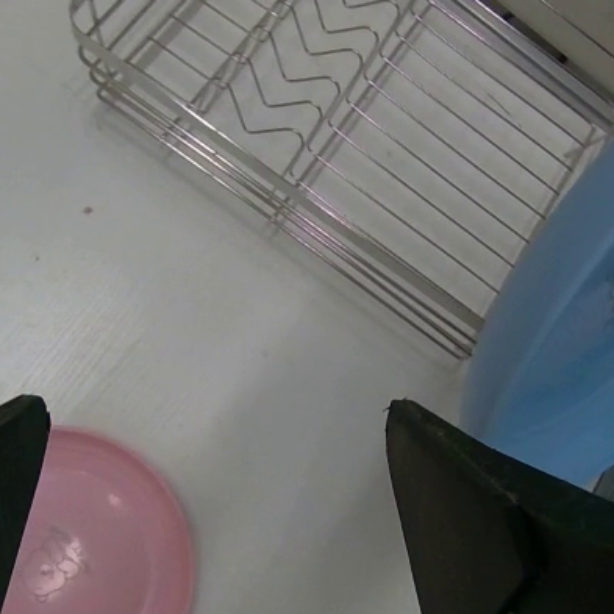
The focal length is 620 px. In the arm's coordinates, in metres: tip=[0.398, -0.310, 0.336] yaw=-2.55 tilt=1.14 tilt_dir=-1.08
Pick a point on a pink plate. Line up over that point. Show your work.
Pink plate: at (96, 611)
Going straight down, the gripper lands at: (139, 467)
Error right in the image: about -0.026 m
Error up in the image: about -0.099 m
Image right, in the arm's axes = (cos(yaw), sin(yaw)) = (cos(-2.55), sin(-2.55)) = (-0.830, -0.558)
Image up, in the arm's axes = (-sin(yaw), cos(yaw)) = (0.558, -0.830)
Move = error right * image right + error up * image up = -0.026 * (-0.830, -0.558) + (-0.099) * (0.558, -0.830) = (-0.034, 0.097) m
Goal = tip + move = (0.398, -0.310) + (-0.034, 0.097) = (0.364, -0.213) m
Length of the move = sqrt((-0.034)^2 + 0.097^2) = 0.103 m
Lined up before the move (within 0.02 m)? 0.103 >= 0.02, so no
